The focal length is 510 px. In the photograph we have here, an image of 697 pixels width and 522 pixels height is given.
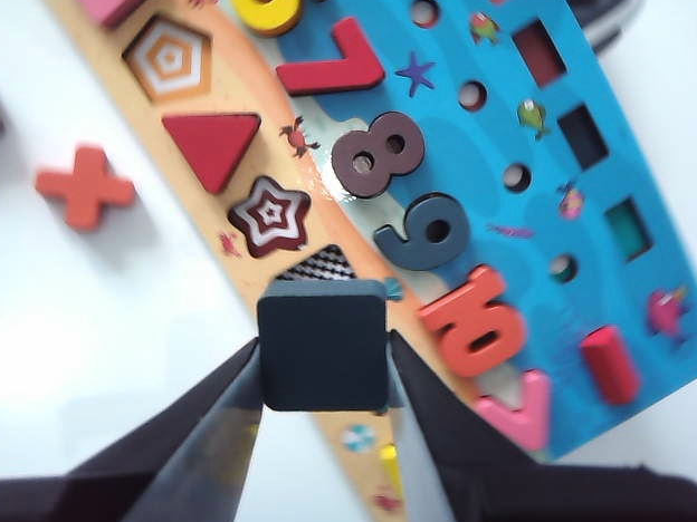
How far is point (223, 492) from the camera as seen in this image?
8.8 cm

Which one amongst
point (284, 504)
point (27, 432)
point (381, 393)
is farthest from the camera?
point (284, 504)

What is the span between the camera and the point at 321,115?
0.726 feet

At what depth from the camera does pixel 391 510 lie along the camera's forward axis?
0.805 feet

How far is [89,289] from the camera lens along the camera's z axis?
219 millimetres

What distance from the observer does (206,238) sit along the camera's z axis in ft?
0.742

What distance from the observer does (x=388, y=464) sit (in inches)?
9.57

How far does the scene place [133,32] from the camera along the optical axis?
215 mm

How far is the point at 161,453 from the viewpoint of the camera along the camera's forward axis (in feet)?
0.221

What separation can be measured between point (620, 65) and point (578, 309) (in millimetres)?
168

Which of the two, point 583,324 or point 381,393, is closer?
point 381,393

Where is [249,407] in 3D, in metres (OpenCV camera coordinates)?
(-0.020, 0.030, 0.103)

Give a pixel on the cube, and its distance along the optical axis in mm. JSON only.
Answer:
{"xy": [323, 329], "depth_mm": 113}

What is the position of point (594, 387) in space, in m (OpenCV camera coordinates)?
(0.110, 0.057, 0.226)

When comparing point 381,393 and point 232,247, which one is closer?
point 381,393

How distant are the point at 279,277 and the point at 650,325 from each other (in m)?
0.165

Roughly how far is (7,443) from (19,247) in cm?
7.9

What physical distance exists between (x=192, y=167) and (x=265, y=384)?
5.11 inches
